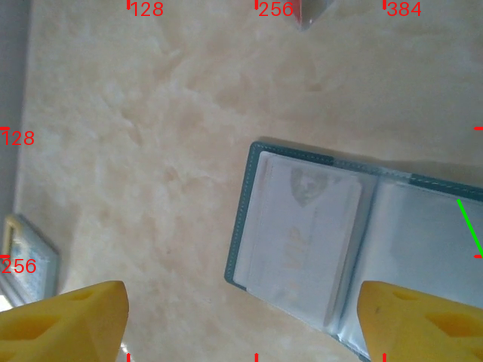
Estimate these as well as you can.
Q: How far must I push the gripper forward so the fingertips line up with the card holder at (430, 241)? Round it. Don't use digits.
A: five centimetres
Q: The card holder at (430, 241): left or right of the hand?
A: right
